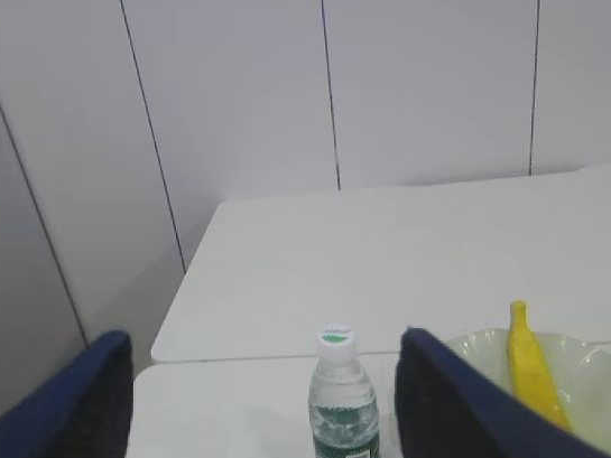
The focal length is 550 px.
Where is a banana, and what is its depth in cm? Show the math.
Pixel: (535, 360)
Edge pixels: (512, 377), (547, 364)
Span in pixels = √((547 − 512)² + (377 − 364)²) = 37 px
True span ≈ 4.0 cm
Distance = focal length × true span ÷ span in pixels = 550 × 4.0 ÷ 37 = 59.5 cm
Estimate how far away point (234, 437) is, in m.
0.602
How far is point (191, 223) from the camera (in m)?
1.314
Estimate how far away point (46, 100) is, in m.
1.219
